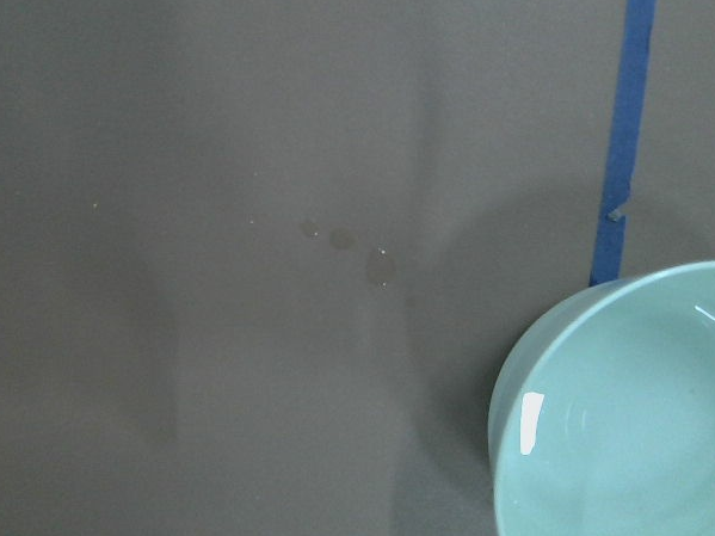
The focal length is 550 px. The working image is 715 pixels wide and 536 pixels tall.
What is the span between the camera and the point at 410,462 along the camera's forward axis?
19.5cm

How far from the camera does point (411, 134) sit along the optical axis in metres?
0.182

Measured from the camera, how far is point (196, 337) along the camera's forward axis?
18.7 cm

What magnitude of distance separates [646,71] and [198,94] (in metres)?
0.147

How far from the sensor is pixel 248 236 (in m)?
0.184

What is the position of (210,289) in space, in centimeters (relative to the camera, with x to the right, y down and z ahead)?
(-4.9, 0.7, 18.5)

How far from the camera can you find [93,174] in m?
0.179

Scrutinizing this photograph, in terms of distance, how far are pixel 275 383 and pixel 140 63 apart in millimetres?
114

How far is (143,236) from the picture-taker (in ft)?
0.597

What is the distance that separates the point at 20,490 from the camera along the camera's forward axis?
0.190 meters

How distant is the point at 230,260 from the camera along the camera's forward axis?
18.4 centimetres

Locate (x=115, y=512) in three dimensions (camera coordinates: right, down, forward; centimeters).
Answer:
(-8.5, 8.6, 19.2)

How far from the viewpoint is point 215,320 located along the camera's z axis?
186mm

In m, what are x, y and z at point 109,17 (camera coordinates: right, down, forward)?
(-0.079, -0.080, 0.174)

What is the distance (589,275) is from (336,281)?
0.086 meters

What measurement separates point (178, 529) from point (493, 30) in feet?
0.658

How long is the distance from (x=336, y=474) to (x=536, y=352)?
0.086 meters

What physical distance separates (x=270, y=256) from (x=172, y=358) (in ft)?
0.159
